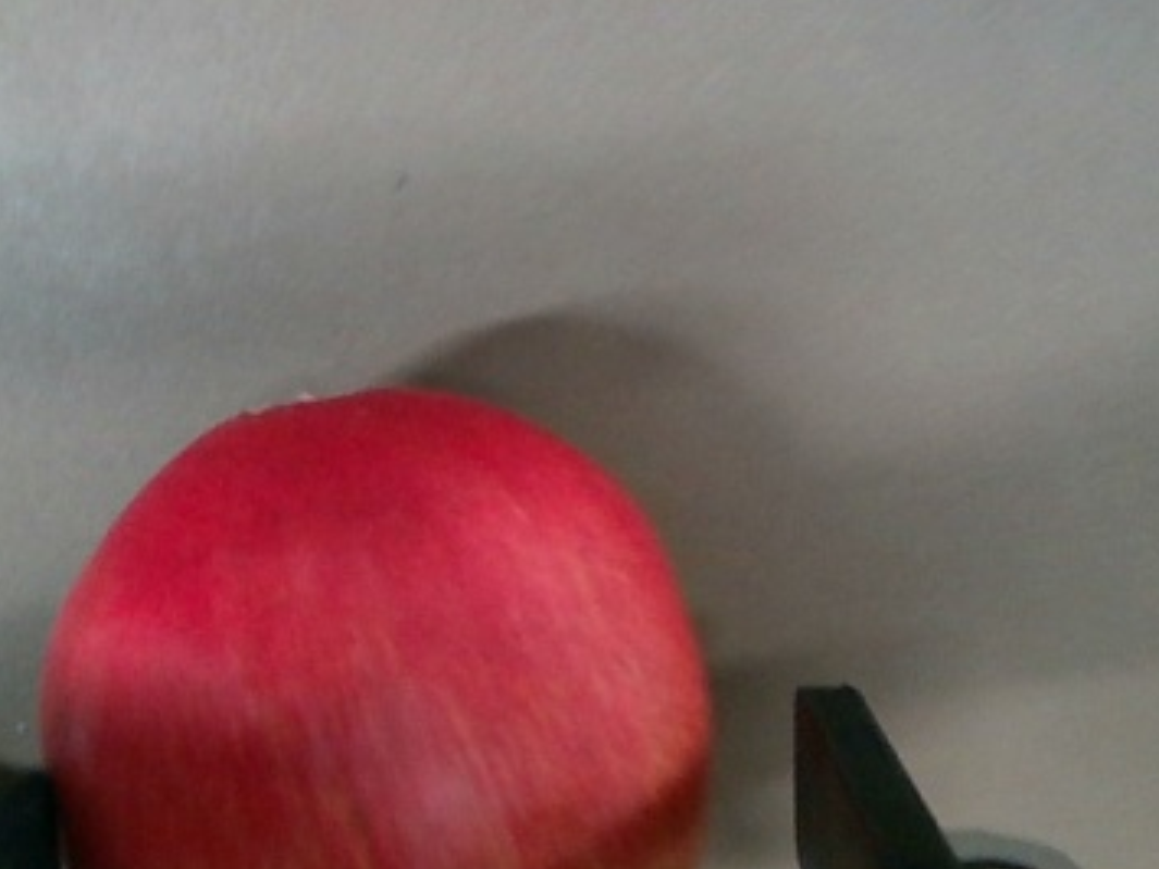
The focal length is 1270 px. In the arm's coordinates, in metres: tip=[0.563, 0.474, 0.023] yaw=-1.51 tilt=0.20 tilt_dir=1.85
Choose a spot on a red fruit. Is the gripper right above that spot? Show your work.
Red fruit: at (380, 707)
Going straight down, the gripper lands at: (424, 716)
Gap right in the picture ≈ 0.005 m (measured parallel to the ground, though from here the point appears left of the landing spot)
Gap up in the picture ≈ 0.021 m
Picture right, in the arm's axes = (cos(yaw), sin(yaw)) = (cos(-1.51), sin(-1.51)) = (0.061, -0.998)
Picture up, in the arm's axes = (-sin(yaw), cos(yaw)) = (0.998, 0.061)
Move = gap right × picture right + gap up × picture up = 0.005 × (0.061, -0.998) + 0.021 × (0.998, 0.061) = (0.021, -0.004) m
Goal = tip + move = (0.563, 0.474) + (0.021, -0.004) = (0.584, 0.470) m
Length of the move = √(0.021² + (-0.004)²) = 0.021 m
Lined up (within 0.02 m)? 0.021 ≥ 0.02, so no
